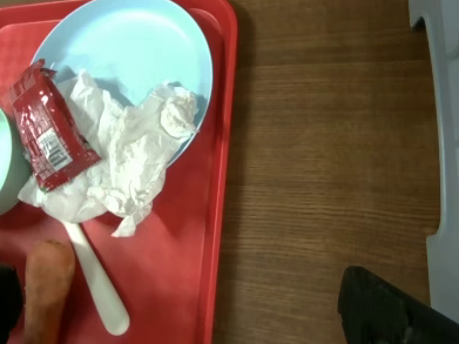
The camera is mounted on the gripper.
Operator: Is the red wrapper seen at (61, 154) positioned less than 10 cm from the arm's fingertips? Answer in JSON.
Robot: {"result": false}
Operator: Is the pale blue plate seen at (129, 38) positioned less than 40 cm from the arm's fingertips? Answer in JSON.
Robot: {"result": true}
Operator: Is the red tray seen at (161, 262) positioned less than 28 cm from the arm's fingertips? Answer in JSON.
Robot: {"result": true}
